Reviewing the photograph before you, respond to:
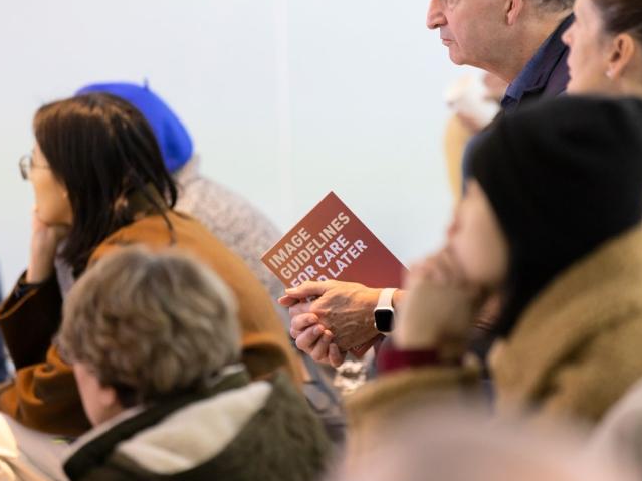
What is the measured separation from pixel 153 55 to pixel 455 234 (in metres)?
7.36

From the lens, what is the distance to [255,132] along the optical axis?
10102mm

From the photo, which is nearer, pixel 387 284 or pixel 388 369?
pixel 388 369

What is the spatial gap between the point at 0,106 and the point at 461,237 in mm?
7646

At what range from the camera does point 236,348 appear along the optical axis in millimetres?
4080

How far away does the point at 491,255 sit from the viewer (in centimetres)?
268

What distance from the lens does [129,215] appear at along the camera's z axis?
604 cm

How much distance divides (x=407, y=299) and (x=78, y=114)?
11.4ft

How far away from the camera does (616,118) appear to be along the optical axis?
2724 millimetres

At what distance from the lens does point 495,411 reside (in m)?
2.63

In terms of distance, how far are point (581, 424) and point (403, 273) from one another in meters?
2.46

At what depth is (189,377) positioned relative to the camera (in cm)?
392

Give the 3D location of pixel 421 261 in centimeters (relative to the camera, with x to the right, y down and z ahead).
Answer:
(11, 2, 283)

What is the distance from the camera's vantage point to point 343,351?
5.21 metres

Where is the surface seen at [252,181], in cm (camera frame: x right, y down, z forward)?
(-27, -24, 1011)

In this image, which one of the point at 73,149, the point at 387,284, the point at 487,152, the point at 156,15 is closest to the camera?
the point at 487,152

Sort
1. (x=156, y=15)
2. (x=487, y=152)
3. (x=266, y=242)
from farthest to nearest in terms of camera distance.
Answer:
1. (x=156, y=15)
2. (x=266, y=242)
3. (x=487, y=152)

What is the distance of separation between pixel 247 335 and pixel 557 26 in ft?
3.42

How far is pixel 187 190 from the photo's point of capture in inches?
297

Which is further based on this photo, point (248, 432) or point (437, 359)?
point (248, 432)

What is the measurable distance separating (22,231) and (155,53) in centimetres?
93

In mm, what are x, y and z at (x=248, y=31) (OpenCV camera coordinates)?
(-286, -827, 9974)

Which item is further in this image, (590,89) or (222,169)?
(222,169)
